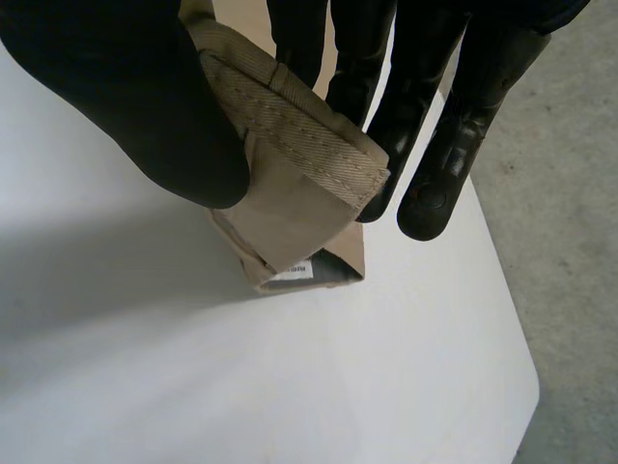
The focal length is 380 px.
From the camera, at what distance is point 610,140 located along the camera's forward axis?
2.052 ft

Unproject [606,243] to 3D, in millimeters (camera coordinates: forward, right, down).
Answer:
(649, 519, 25)

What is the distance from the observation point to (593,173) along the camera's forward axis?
64.7cm

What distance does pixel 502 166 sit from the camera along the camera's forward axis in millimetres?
739

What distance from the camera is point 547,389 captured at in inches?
29.38

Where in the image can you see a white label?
(295,272)

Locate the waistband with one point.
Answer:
(299, 135)

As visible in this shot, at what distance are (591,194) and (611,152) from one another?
75mm

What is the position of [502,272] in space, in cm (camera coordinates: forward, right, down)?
(76.9, 40.0, 8.8)

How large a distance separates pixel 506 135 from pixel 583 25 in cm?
20.2

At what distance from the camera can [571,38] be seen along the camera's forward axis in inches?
25.15

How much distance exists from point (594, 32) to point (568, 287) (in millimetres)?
438

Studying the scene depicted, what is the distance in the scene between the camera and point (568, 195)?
0.676 m

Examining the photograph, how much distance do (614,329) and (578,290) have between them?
0.081m

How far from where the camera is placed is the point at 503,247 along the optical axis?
762mm

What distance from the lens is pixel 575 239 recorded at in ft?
2.224
